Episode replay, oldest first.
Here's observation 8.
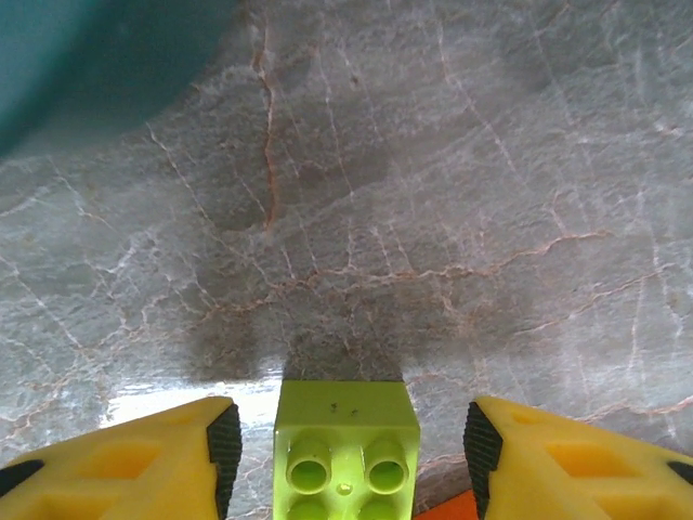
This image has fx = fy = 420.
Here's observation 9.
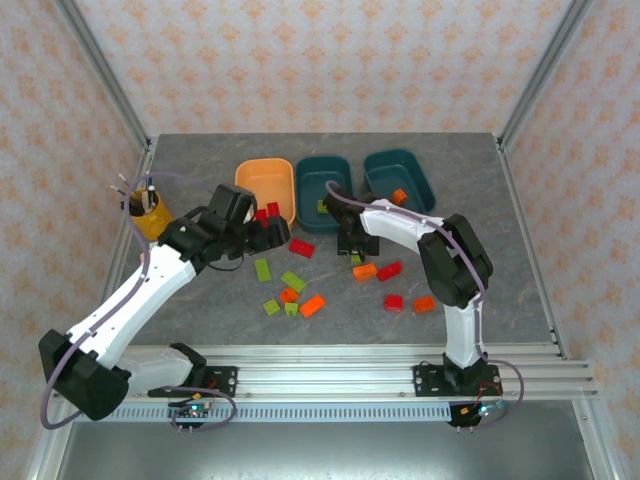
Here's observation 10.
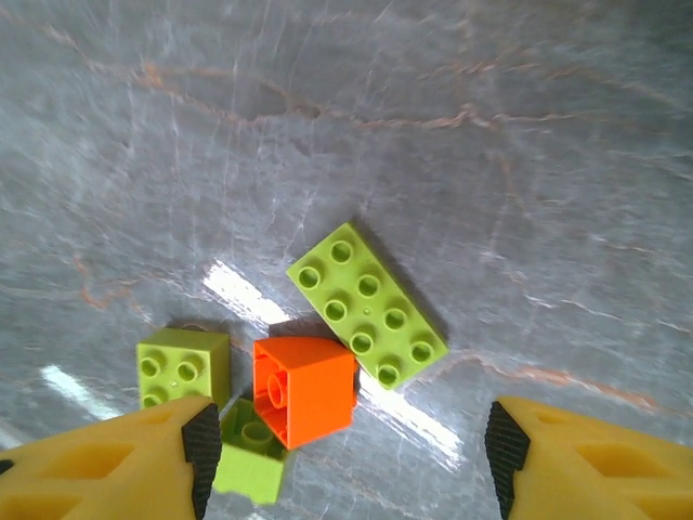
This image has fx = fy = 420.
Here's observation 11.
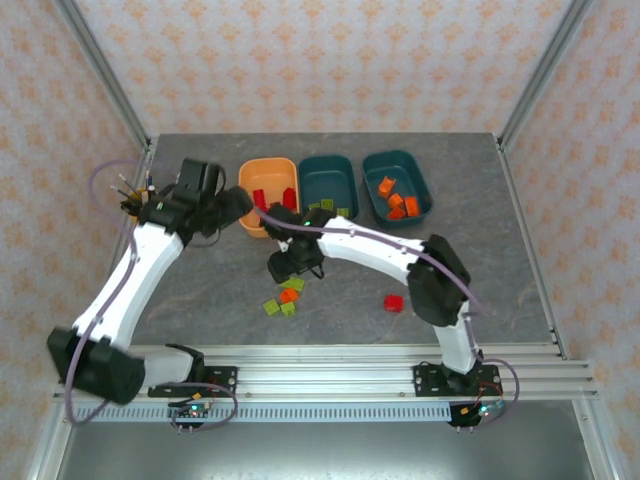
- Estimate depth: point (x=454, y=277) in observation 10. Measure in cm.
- About 16.5 centimeters.
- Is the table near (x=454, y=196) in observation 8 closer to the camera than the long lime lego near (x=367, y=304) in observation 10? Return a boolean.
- True
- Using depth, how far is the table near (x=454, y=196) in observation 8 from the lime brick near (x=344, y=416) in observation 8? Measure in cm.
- About 5.5 centimeters.
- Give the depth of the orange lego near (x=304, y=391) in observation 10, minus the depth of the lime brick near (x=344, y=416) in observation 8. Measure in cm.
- 5.9 centimeters.
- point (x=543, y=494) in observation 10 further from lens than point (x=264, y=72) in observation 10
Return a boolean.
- False
